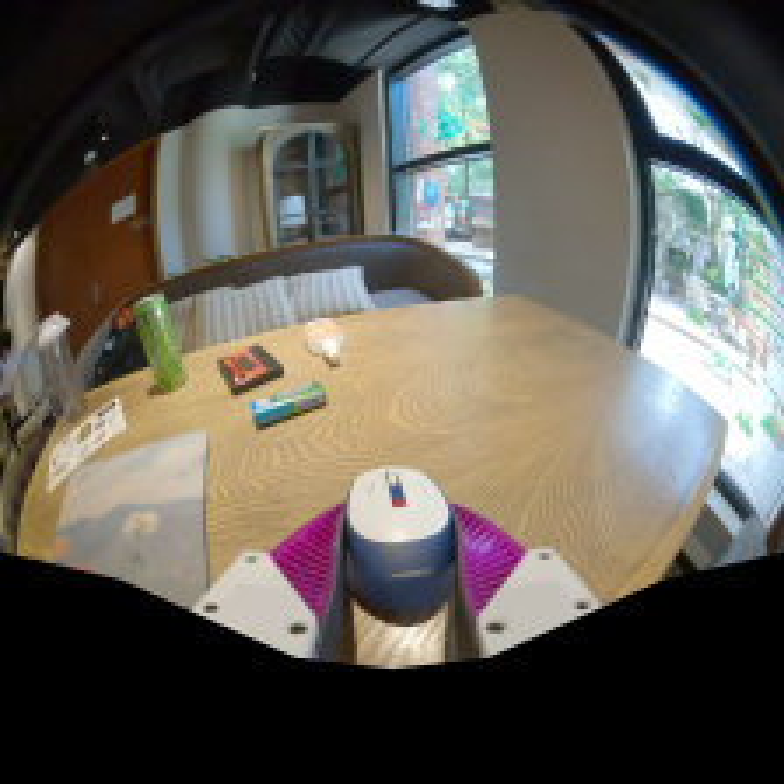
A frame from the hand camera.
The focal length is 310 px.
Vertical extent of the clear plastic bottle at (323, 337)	0.9 inches
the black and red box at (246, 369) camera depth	15.6 inches
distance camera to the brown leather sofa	56.2 inches
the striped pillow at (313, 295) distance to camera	46.4 inches
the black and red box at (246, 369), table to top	0.6 inches
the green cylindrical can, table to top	5.5 inches
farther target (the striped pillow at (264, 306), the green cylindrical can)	The striped pillow
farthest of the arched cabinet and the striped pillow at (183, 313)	The arched cabinet
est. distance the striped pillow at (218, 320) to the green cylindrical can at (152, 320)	31.8 inches
